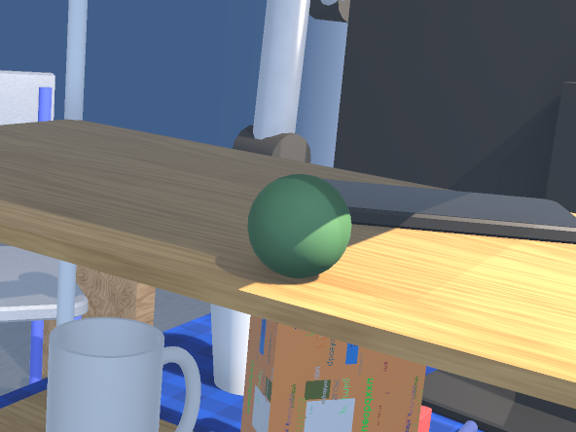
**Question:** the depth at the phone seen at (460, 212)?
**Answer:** 0.467 m

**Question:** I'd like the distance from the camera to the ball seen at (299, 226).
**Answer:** 0.340 m

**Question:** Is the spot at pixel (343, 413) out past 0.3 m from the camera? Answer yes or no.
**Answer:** yes

